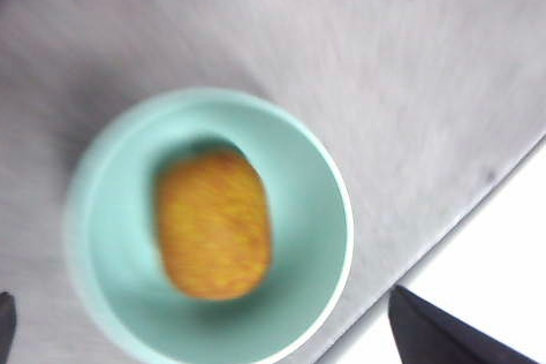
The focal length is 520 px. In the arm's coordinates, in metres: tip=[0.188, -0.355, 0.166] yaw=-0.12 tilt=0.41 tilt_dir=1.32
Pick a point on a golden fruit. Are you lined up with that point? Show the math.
Golden fruit: at (213, 224)
Spot straight below the gripper: (193, 257)
Error right in the picture ≈ 0.009 m
Error up in the picture ≈ 0.014 m
Picture right, in the arm's axes = (cos(yaw), sin(yaw)) = (cos(-0.12), sin(-0.12)) = (0.993, -0.120)
Picture up, in the arm's axes = (-sin(yaw), cos(yaw)) = (0.120, 0.993)
Move = error right × picture right + error up × picture up = 0.009 × (0.993, -0.120) + 0.014 × (0.120, 0.993) = (0.011, 0.013) m
New position = tip + move = (0.188, -0.355) + (0.011, 0.013) = (0.199, -0.342) m
Distance to move = √(0.011² + 0.013²) = 0.017 m
Lined up (within 0.02 m)? 0.017 < 0.02, so yes
